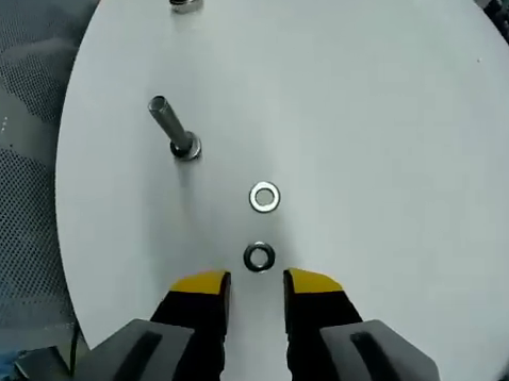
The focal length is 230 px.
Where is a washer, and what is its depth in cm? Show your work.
Location: (264, 198)
Edge pixels: (264, 181), (264, 213)
Size in the image = 213 - 181 = 32 px
Actual size ≈ 2.1 cm
Distance from the camera = focal length × actual size / size in the image = 230 × 2.1 / 32 = 15.1 cm
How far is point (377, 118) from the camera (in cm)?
16.0
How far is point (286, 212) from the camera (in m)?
0.14
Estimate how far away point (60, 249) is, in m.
0.13
